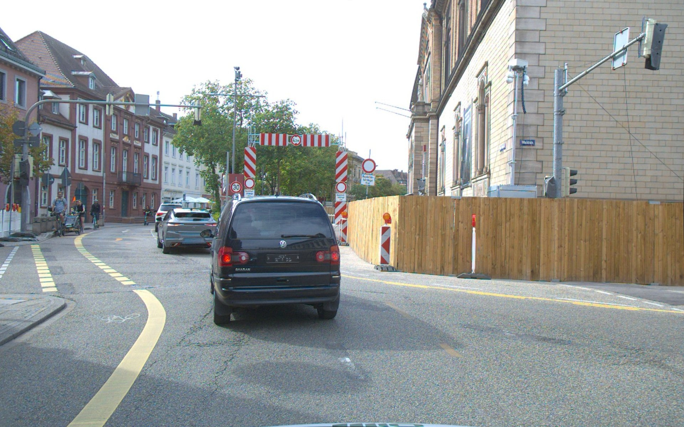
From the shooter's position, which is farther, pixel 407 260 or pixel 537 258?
pixel 407 260

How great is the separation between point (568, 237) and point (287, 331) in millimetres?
9543

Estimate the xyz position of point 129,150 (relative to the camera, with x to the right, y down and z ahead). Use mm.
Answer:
(-22602, -5874, 59642)

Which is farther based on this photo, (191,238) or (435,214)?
(191,238)

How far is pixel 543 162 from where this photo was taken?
1970cm

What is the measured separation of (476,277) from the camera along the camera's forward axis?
14465mm

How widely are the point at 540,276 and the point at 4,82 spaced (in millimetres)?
39755

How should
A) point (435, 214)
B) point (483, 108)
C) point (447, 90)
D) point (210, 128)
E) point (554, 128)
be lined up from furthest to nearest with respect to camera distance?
1. point (210, 128)
2. point (447, 90)
3. point (483, 108)
4. point (554, 128)
5. point (435, 214)

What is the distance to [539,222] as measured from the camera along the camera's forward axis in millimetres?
14612

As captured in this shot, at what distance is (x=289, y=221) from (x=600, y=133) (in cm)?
1571

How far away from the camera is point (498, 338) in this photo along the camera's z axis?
7.34 m

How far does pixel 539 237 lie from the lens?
1460 cm

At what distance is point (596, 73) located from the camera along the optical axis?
19718mm

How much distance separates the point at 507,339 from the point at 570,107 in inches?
569

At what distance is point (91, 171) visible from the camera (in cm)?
5243

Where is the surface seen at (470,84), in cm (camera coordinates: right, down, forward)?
(641, -626, 3013)

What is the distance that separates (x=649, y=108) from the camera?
64.5 feet

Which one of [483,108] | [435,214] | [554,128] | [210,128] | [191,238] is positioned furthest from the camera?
[210,128]

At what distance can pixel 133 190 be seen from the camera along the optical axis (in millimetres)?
60251

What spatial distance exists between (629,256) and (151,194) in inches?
2349

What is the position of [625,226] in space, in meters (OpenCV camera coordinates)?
(7.03, 0.39, 14.56)

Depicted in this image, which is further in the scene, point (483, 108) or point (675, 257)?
point (483, 108)

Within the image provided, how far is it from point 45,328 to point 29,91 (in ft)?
136
